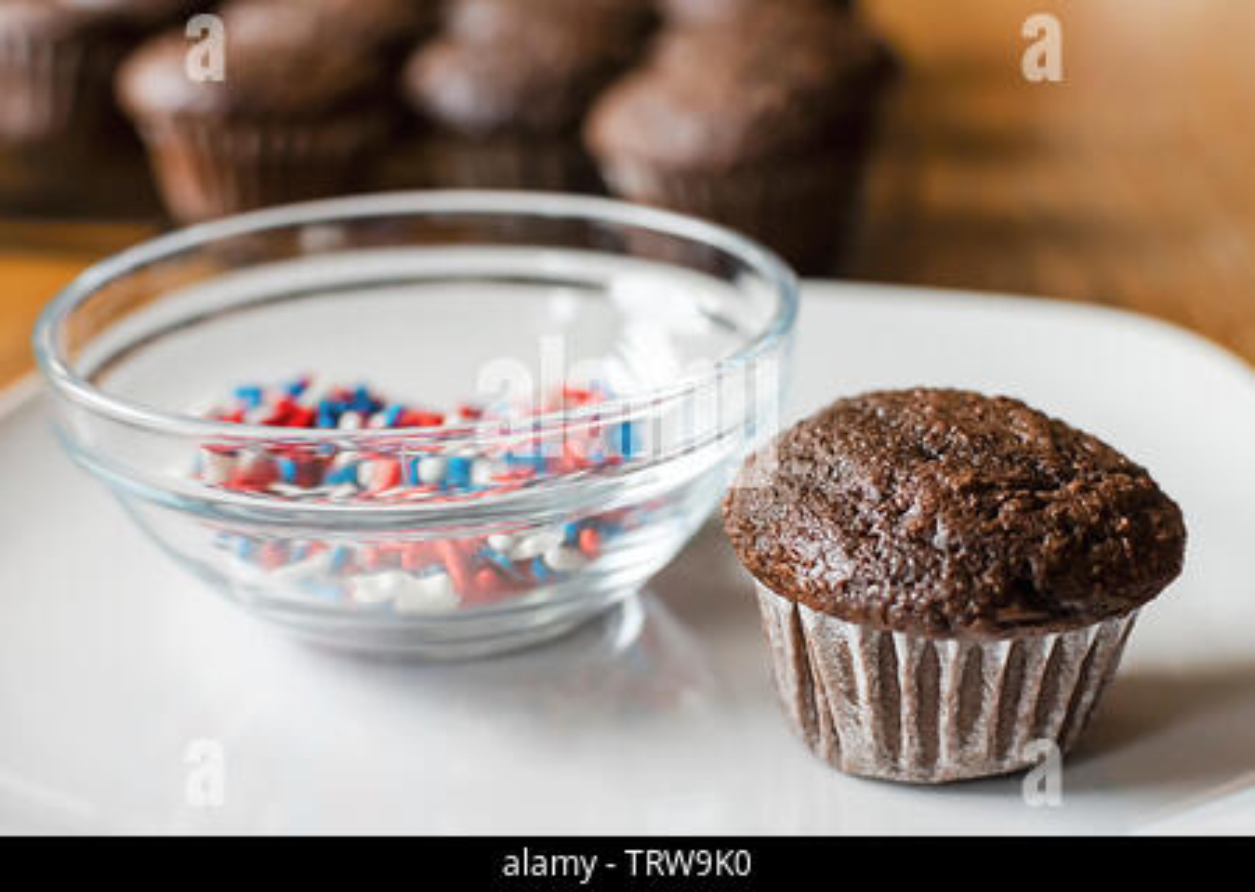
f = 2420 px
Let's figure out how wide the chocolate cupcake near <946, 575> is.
Approx. 0.045 m
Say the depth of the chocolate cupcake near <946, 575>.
Approx. 0.251 m
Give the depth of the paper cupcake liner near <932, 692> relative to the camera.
Approx. 0.260 m
